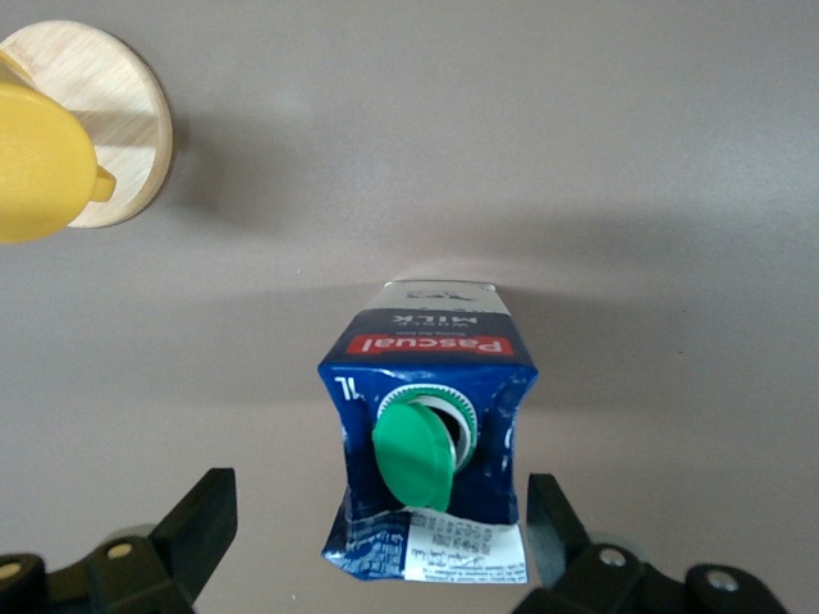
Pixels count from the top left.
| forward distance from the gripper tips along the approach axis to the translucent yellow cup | 5.5cm |
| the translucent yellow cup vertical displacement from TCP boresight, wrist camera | 11.6cm up |
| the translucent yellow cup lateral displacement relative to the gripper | 14.3cm left |
